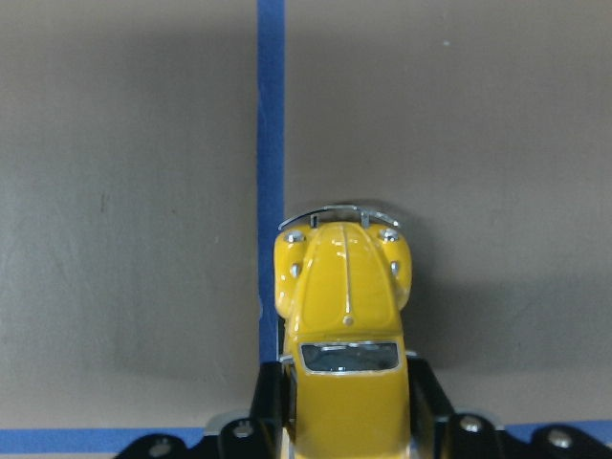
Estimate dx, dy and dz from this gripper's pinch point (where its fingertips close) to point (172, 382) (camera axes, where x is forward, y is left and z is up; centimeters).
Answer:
(1.4, 6.6, -0.2)

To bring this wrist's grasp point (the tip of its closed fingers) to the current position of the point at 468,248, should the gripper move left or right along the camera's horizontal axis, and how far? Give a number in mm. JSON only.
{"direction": "right", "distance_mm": 51}

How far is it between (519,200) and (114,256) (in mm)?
160

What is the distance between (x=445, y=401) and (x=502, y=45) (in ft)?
0.438

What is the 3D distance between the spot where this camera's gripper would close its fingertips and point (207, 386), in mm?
55

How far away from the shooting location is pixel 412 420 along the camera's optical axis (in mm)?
146

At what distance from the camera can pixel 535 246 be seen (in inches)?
7.01

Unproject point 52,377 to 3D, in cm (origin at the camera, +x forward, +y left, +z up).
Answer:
(17.2, 10.0, -5.7)

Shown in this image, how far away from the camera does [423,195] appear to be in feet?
0.571

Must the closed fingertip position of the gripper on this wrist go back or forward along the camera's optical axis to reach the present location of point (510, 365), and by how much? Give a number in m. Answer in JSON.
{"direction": "forward", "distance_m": 0.021}

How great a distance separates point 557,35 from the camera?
0.172 m

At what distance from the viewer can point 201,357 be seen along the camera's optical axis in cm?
17.4

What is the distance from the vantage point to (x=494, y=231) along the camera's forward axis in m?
0.177

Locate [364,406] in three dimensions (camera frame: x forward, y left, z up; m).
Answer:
(0.130, -0.017, -0.052)

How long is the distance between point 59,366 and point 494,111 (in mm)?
196

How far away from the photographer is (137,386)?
174mm

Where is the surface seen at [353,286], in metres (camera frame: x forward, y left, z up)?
(0.143, -0.014, -0.018)

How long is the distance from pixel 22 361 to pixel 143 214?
74 mm

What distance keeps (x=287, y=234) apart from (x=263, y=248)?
0.91 inches

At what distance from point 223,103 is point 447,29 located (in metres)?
0.090

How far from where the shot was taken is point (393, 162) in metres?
0.172

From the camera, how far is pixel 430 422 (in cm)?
12.4
